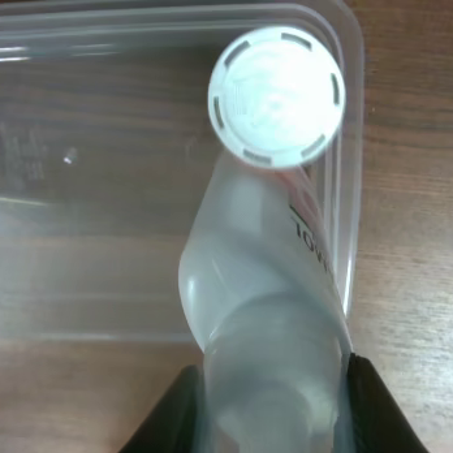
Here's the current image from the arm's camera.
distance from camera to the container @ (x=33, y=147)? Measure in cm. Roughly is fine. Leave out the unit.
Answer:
27
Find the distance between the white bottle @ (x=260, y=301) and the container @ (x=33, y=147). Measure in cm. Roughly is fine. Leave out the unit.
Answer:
23
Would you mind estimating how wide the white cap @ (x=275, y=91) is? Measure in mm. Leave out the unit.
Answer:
34
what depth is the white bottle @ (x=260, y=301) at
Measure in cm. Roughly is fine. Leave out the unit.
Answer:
9
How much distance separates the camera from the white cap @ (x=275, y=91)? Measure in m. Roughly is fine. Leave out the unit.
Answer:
0.10
